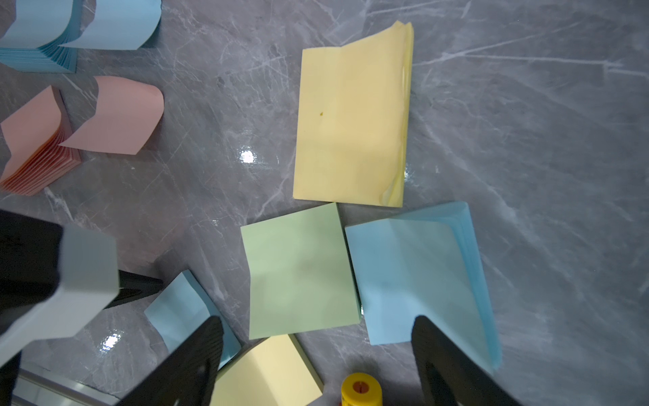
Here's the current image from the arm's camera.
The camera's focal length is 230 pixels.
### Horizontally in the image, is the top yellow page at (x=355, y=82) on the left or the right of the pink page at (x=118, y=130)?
right

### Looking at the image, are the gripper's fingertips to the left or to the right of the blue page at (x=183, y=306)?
right

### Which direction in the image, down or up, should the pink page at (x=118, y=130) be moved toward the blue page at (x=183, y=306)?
down

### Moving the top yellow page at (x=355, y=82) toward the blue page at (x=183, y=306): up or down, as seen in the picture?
down

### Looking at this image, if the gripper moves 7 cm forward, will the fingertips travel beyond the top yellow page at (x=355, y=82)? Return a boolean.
false

